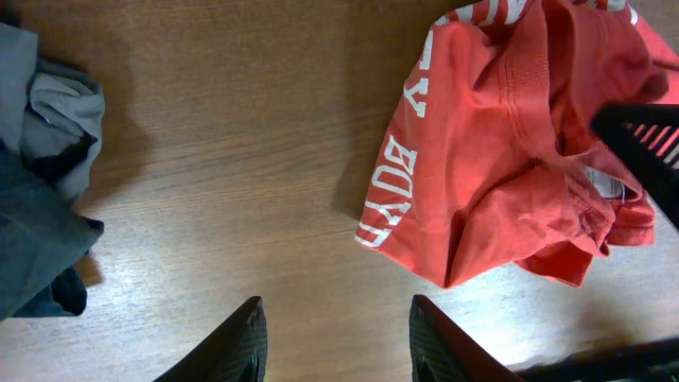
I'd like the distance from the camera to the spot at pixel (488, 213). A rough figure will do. Its depth is about 24 cm.
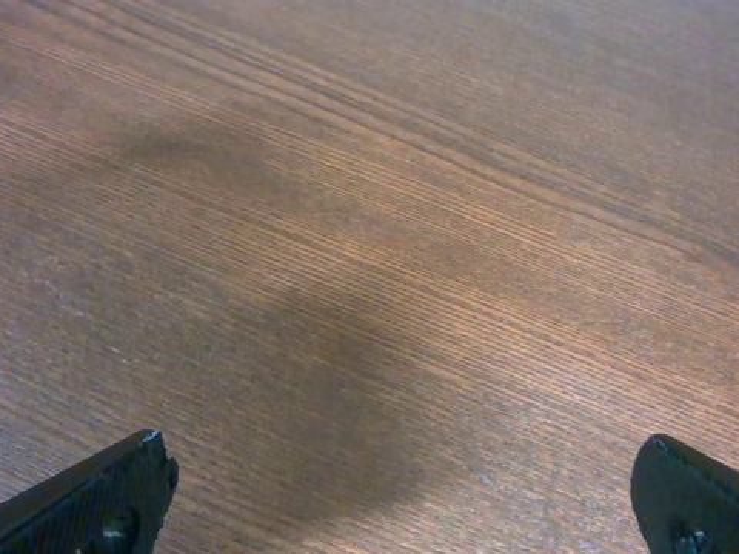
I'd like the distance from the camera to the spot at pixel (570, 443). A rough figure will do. Its depth is about 18 cm.
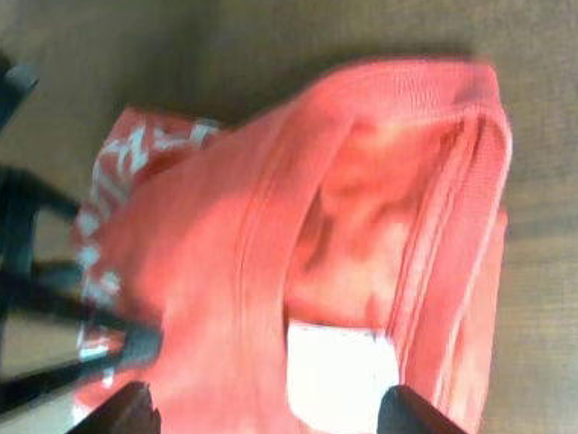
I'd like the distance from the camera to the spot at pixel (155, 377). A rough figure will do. Its depth is about 21 cm.
